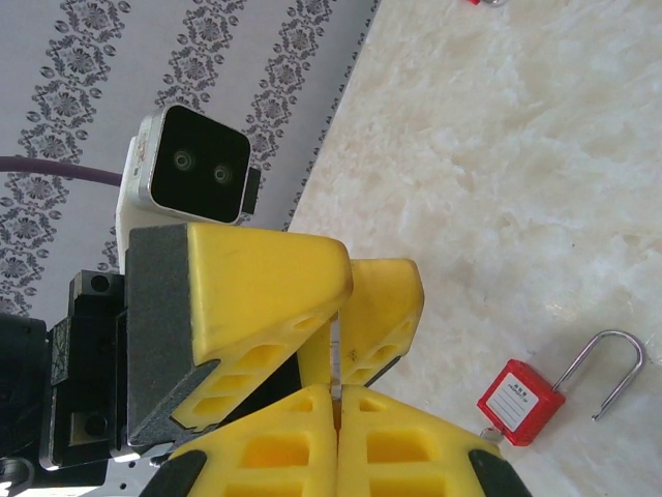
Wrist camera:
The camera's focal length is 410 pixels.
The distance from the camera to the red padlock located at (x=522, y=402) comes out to 0.276 metres.
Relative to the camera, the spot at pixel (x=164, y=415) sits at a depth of 0.097 metres.
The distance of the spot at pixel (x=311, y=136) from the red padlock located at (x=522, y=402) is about 0.565 metres.
